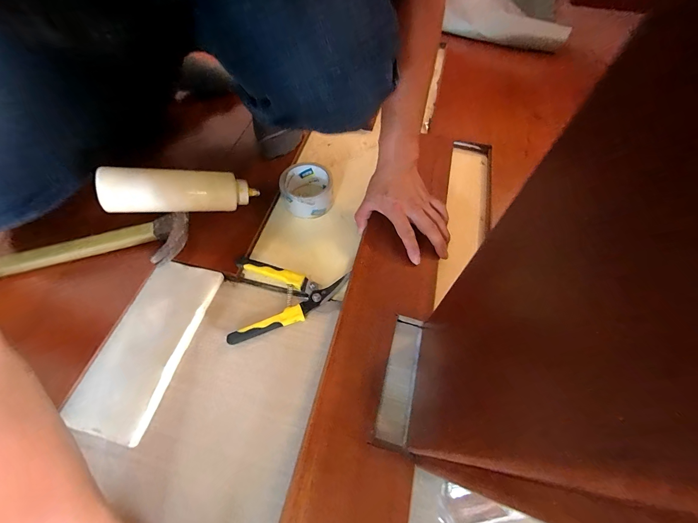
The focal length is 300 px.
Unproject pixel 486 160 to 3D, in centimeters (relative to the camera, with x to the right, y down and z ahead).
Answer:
(27.8, -20.5, 61.3)

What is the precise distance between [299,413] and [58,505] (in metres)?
0.22

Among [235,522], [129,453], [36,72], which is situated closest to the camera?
[235,522]

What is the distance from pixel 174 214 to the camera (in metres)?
0.47

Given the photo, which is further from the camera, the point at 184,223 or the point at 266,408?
the point at 184,223

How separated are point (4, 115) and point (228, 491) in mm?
569

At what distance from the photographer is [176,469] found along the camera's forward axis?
34.7cm

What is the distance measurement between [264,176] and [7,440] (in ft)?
1.68

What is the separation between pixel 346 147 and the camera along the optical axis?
25.07 inches

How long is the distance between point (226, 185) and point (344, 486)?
16.94 inches

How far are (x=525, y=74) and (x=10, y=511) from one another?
1.10 meters

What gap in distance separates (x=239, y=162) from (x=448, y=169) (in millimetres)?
418

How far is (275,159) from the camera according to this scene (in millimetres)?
616

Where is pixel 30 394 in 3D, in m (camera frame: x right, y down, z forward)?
(-0.247, 0.103, 0.234)

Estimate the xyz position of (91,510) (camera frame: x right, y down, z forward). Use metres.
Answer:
(-0.221, 0.214, 0.259)

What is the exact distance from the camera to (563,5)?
40.35 inches

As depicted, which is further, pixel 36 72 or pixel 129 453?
pixel 36 72

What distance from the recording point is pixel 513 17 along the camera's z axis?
812 mm

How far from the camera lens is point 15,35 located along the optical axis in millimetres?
416

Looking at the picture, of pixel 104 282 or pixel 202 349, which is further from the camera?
pixel 104 282

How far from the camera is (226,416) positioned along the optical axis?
14.93 inches

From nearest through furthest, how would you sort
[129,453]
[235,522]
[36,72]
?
[235,522]
[129,453]
[36,72]

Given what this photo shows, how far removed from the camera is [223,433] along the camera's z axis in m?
0.37
